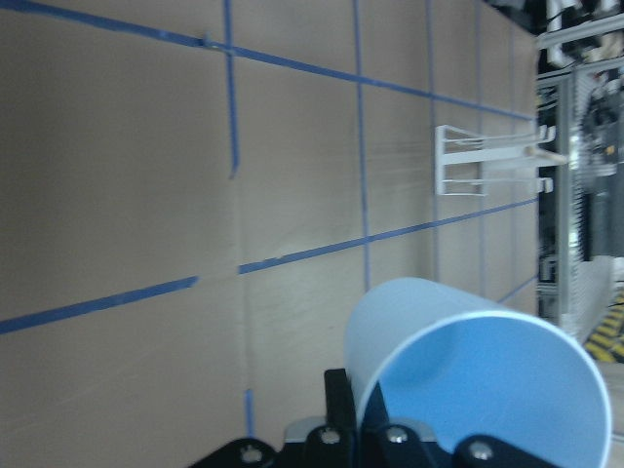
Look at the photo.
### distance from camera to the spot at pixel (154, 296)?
roughly 42.2 cm

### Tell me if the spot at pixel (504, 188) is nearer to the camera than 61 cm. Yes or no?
no

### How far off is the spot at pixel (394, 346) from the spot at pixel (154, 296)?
roughly 34.0 cm

